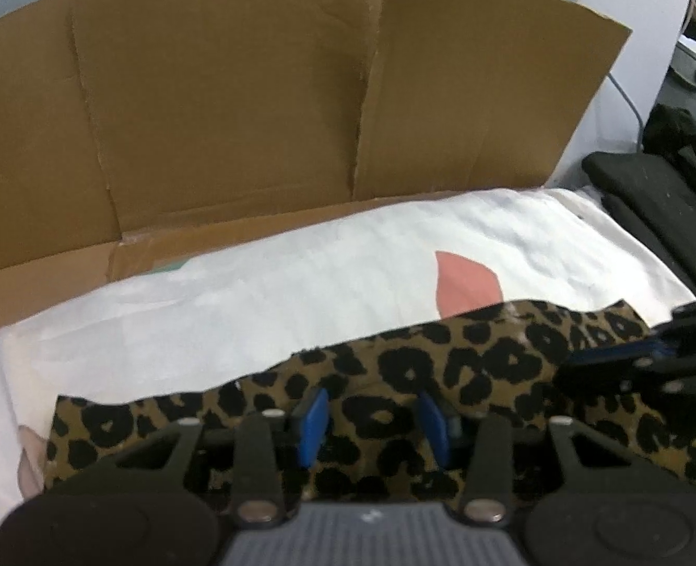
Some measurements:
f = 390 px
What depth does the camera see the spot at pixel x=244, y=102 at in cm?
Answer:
23.2 centimeters.
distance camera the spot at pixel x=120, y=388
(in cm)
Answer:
16.5 centimeters.
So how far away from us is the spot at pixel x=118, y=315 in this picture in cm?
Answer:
19.7 centimeters.
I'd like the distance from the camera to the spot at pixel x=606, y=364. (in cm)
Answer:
13.1 centimeters.
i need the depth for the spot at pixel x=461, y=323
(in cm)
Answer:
16.2 centimeters.
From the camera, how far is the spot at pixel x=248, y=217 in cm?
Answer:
29.4 centimeters.
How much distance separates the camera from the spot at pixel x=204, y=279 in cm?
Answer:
22.3 centimeters.
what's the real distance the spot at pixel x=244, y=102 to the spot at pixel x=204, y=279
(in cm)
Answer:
11.9 centimeters.
